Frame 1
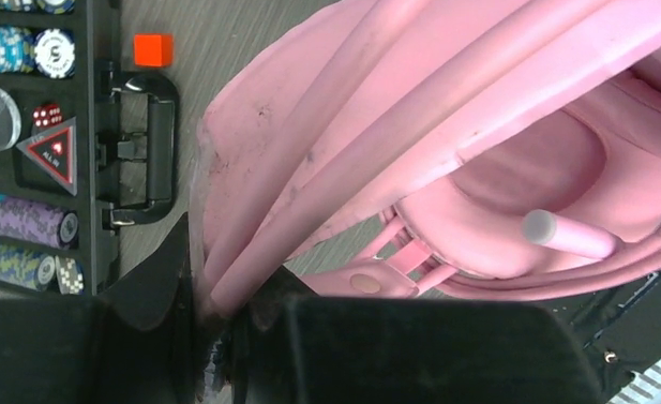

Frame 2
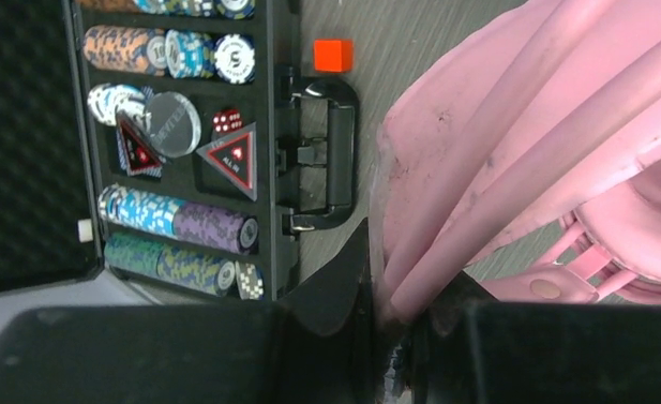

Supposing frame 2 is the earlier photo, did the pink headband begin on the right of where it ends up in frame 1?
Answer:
Yes
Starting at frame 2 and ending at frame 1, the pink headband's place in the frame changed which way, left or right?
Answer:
Left
